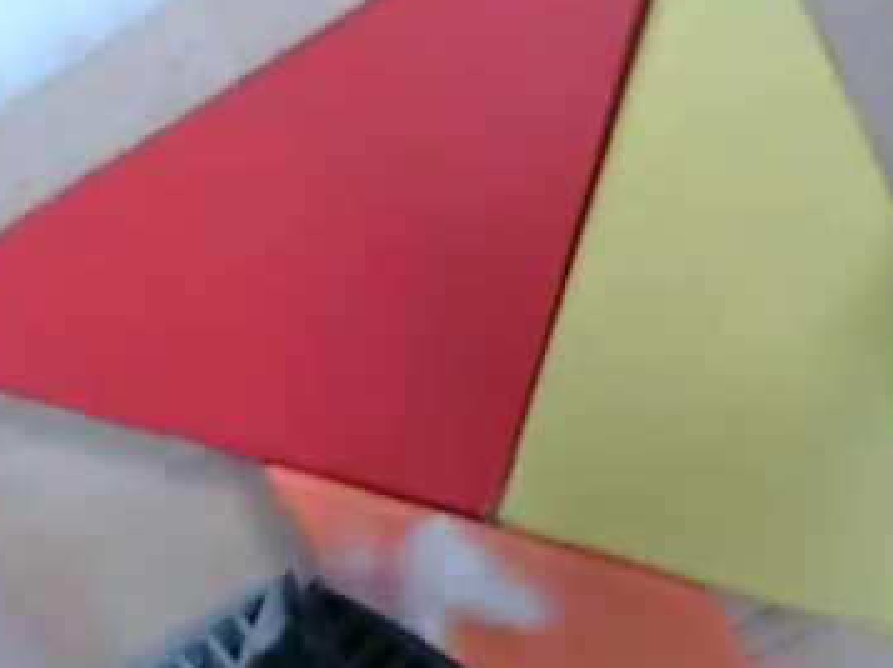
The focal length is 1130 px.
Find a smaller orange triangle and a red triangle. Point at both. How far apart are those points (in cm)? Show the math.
Smaller orange triangle: pixel (619, 654), depth ≈ 12.6 cm
Red triangle: pixel (311, 276), depth ≈ 11.8 cm
Gap in the image plane ≈ 5.3 cm
Depth gap = 12.6 - 11.8 = 0.8 cm
Distance = √(gap in the image plane² + depth gap²) = √(5.3² + 0.8²) = 5.4 cm
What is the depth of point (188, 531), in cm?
12.8
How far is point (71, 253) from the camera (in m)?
0.117
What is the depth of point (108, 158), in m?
0.115
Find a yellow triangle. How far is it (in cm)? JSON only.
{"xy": [756, 421], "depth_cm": 12.1}
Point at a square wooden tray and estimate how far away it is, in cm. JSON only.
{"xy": [33, 546], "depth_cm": 12.8}
